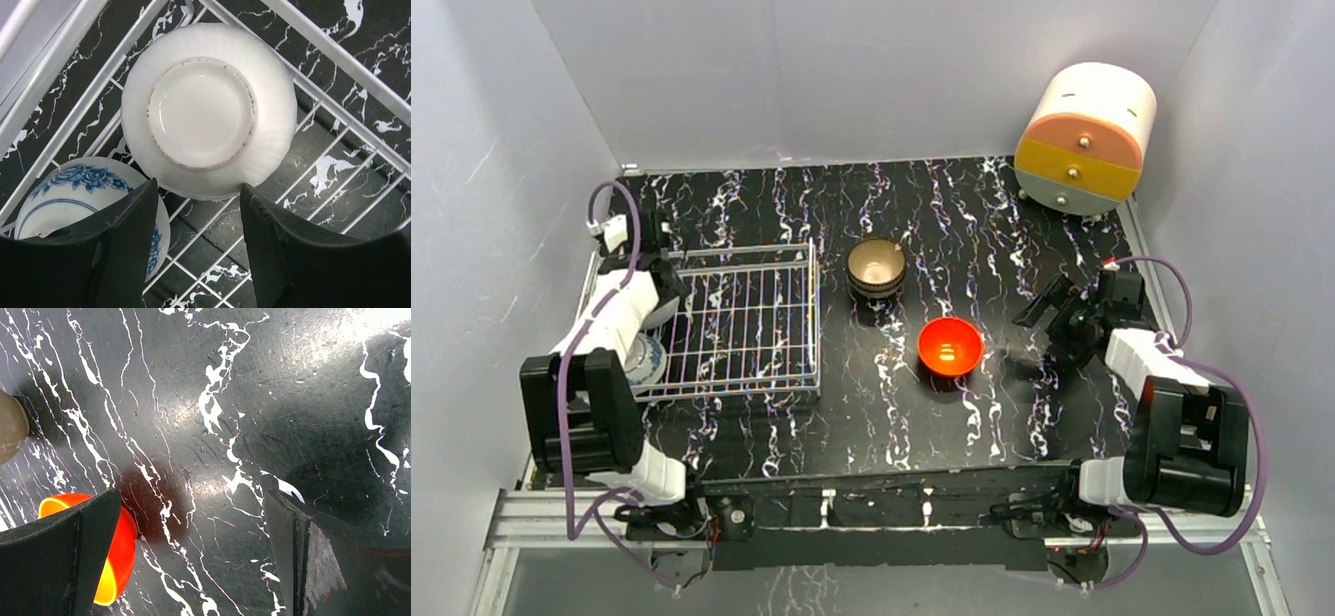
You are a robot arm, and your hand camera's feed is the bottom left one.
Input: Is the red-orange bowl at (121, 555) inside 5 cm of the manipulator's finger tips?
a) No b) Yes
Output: a
